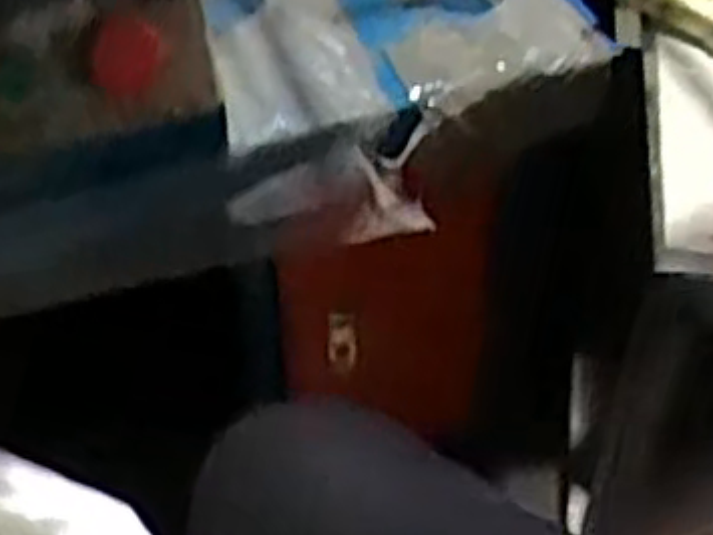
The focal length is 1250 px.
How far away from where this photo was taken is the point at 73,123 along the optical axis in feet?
2.40

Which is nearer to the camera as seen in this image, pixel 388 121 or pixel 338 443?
pixel 338 443

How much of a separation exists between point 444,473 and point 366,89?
30.7 cm

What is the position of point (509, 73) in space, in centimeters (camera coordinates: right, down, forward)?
(9.9, -12.6, 81.6)

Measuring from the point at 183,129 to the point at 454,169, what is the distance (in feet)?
0.68

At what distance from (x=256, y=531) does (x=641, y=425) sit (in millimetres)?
311

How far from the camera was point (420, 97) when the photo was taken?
31.59 inches

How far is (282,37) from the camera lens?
0.83 m

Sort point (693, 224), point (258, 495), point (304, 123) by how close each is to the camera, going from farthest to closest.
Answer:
1. point (304, 123)
2. point (693, 224)
3. point (258, 495)

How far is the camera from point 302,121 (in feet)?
2.60

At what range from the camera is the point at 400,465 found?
1.911ft

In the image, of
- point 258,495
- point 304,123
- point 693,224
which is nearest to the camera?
point 258,495

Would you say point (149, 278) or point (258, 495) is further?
point (149, 278)

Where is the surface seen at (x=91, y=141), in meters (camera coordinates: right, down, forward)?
(-0.153, -0.072, 0.740)

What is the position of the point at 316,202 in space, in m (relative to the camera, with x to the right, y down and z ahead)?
(-0.025, -0.041, 0.803)

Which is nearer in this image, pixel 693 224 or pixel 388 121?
pixel 693 224

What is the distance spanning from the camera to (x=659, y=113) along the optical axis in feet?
2.48

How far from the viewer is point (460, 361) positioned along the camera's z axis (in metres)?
1.15

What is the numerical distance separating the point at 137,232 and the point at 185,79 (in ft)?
0.34

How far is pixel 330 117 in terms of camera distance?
79.5 centimetres

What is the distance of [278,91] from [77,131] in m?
0.13

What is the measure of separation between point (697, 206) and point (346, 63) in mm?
248

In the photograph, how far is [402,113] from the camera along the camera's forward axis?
31.49 inches
